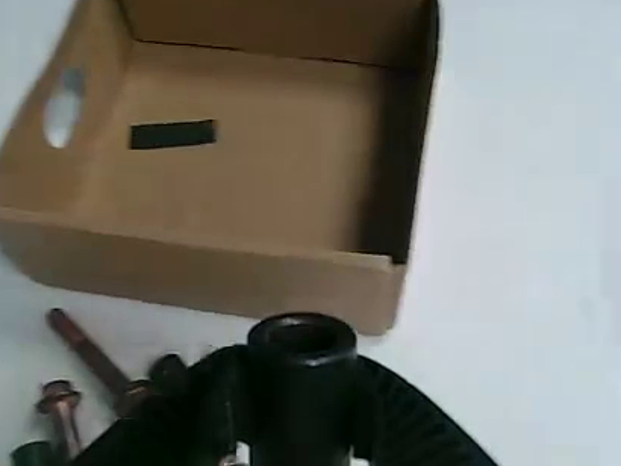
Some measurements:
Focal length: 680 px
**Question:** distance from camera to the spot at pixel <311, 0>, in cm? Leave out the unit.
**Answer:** 38.9

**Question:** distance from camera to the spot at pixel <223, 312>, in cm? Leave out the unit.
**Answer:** 33.1

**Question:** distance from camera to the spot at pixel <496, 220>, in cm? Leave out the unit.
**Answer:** 35.3

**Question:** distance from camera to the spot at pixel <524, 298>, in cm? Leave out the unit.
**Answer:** 32.7

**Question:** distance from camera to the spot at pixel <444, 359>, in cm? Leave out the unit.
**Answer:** 31.3

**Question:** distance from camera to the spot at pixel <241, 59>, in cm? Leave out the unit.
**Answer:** 42.3

